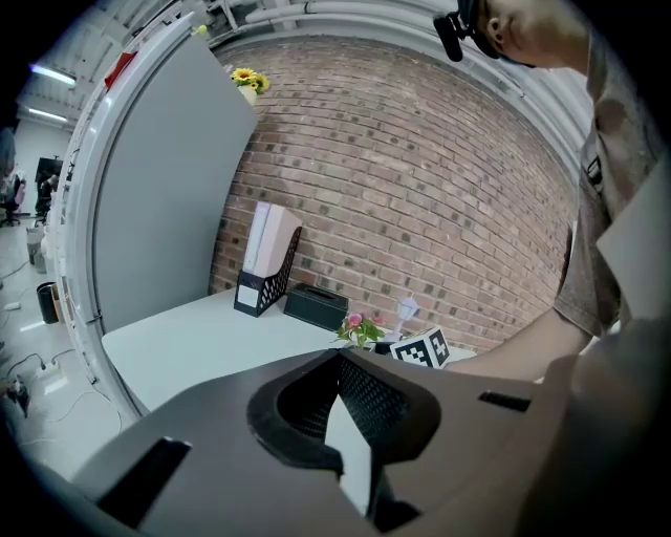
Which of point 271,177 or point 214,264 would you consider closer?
point 271,177

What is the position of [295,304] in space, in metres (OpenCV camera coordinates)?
(-0.135, 0.125, 0.516)

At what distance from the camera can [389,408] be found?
54 millimetres

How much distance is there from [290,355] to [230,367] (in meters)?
0.146

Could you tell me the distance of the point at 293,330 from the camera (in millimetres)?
457

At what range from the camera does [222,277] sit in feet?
2.342

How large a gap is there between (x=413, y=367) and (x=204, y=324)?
0.463m

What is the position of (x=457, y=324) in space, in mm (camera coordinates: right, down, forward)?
(631, 294, 670)

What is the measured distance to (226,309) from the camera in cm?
42.2

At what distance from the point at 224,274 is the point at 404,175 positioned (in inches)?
38.56

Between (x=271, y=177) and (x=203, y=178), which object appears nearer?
(x=203, y=178)

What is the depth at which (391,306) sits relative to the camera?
681 mm

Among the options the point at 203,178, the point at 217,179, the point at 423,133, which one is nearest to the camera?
the point at 203,178

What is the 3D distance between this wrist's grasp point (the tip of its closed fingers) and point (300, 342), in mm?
360

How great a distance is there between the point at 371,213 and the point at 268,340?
1.956ft

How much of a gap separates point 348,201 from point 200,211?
60.0 centimetres

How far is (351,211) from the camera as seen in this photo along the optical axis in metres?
0.644

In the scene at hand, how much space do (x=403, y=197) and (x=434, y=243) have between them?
0.814 feet

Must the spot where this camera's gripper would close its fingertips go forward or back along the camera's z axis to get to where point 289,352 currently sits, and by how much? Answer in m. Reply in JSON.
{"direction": "forward", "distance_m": 0.252}

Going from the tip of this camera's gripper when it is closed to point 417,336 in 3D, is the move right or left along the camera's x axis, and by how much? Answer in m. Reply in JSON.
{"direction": "right", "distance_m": 0.121}

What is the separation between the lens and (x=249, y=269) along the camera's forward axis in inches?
16.97

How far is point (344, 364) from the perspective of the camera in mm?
95

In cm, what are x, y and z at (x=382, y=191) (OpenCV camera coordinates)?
(20.1, -32.9, 62.5)

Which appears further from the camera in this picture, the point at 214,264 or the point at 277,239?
the point at 214,264

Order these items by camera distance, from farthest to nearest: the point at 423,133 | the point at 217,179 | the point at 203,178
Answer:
the point at 423,133 → the point at 217,179 → the point at 203,178

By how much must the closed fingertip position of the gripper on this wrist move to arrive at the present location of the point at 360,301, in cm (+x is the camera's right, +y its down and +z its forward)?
(10.2, 9.7, 57.7)

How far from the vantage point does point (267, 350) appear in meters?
0.340
